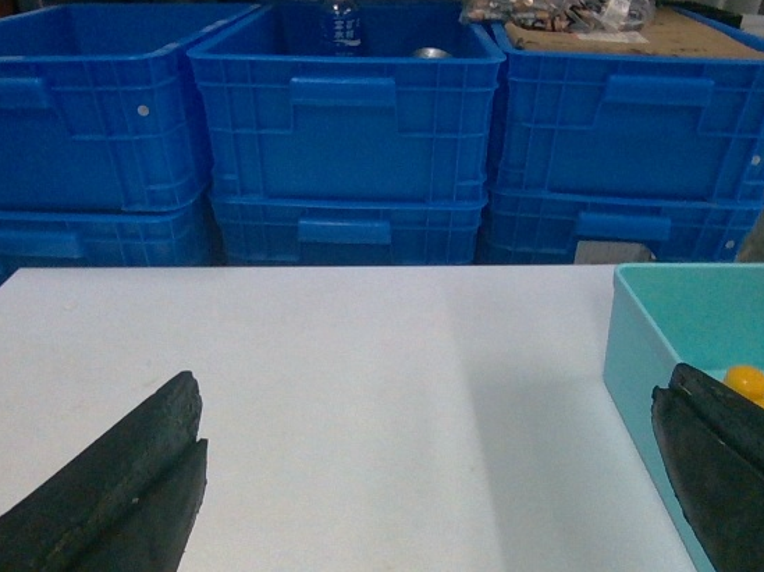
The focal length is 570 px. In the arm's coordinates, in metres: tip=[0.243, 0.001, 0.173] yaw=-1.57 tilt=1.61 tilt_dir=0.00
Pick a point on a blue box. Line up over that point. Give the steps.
Blue box: pixel (638, 323)
Going straight down, the gripper lands: below the picture
Offset right in the picture ~ 0.160 m
Offset up in the picture ~ 0.230 m
Picture right, in the arm's axes = (cos(yaw), sin(yaw)) = (cos(-1.57), sin(-1.57)) = (0.001, -1.000)
Picture up, in the arm's axes = (-sin(yaw), cos(yaw)) = (1.000, 0.001)
Move = offset right * picture right + offset up * picture up = 0.160 * (0.001, -1.000) + 0.230 * (1.000, 0.001) = (0.230, -0.160) m
Goal = tip + move = (0.243, 0.001) + (0.230, -0.160) = (0.473, -0.159) m
Distance to move = sqrt(0.230**2 + (-0.160)**2) = 0.280 m
Already lined up (within 0.02 m)? 0.280 >= 0.02, so no
